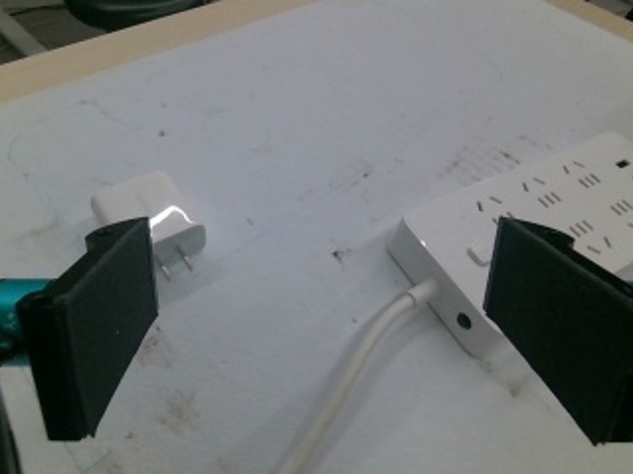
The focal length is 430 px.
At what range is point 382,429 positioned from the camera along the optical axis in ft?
0.66

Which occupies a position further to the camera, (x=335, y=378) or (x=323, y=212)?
(x=323, y=212)

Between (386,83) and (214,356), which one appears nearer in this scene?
(214,356)

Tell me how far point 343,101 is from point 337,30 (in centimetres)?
11.8

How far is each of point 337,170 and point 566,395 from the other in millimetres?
242

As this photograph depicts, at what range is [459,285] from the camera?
227 mm

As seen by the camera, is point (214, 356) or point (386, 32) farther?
point (386, 32)

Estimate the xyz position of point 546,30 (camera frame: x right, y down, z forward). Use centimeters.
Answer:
(26.4, -23.9, 51.3)

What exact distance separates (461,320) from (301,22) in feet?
1.12

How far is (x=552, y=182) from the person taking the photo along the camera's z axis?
29.4cm

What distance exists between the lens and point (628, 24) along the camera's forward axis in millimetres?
572

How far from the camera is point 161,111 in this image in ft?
1.04

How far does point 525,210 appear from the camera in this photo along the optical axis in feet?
0.90

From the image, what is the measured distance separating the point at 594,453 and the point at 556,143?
0.848 feet

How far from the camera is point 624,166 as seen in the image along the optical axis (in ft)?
1.05

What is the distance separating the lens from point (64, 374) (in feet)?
0.21

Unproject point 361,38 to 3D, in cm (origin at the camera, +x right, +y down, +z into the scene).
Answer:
(4.4, -20.0, 43.3)
